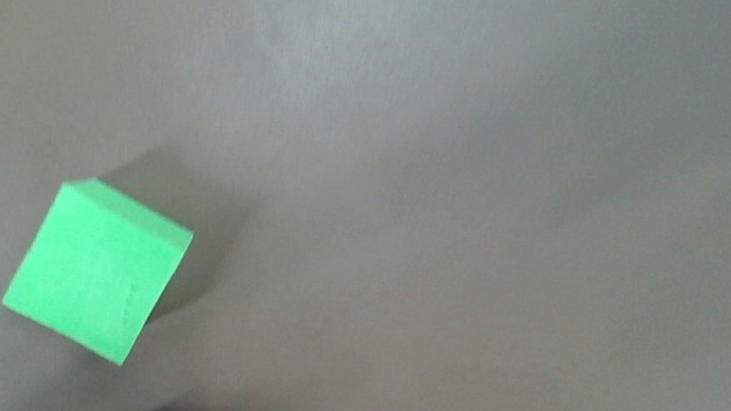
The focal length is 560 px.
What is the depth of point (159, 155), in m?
0.295
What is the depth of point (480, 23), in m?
0.295
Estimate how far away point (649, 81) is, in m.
0.309
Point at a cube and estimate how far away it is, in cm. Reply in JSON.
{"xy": [101, 260], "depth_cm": 24.5}
